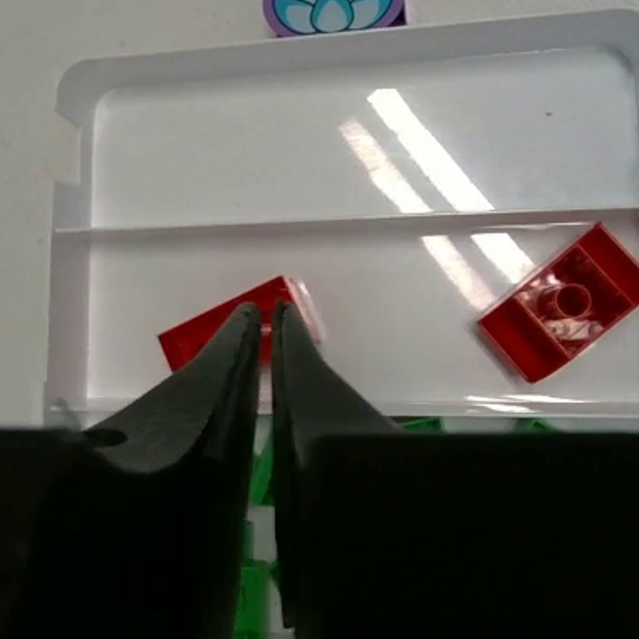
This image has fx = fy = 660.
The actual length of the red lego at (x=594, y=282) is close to 6.1 centimetres.
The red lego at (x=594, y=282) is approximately 3.2 centimetres in width.
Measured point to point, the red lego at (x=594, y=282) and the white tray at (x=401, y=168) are 10.0 centimetres apart.
